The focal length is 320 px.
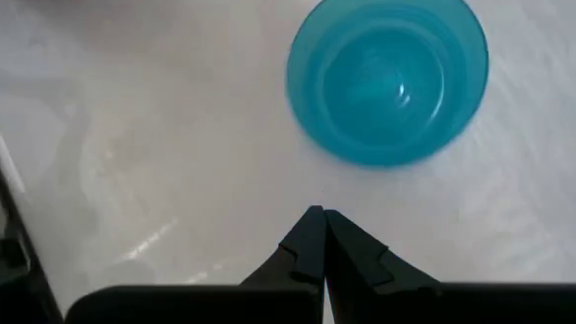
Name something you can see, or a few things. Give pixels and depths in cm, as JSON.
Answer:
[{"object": "bowl", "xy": [387, 75], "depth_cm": 23.7}]

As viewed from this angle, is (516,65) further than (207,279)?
No

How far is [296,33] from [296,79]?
1.49 inches

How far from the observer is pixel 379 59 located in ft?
0.78

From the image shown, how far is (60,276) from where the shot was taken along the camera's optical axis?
0.33 meters

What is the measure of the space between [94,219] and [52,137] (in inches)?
4.05

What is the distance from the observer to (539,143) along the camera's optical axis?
207 millimetres

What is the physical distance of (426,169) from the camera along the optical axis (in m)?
0.23

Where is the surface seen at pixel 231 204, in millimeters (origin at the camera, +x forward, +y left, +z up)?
(273, 48, -37)

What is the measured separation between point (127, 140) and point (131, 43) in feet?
0.31

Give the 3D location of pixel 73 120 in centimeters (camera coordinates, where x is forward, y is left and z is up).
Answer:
(33.0, 22.3, 4.3)

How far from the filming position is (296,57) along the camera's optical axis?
256 mm

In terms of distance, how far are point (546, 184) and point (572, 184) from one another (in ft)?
0.05

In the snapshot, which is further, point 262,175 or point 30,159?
point 30,159

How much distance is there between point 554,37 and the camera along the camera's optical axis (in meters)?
0.21

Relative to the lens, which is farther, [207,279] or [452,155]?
[207,279]

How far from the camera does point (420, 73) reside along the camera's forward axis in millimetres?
230

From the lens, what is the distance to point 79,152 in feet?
1.07
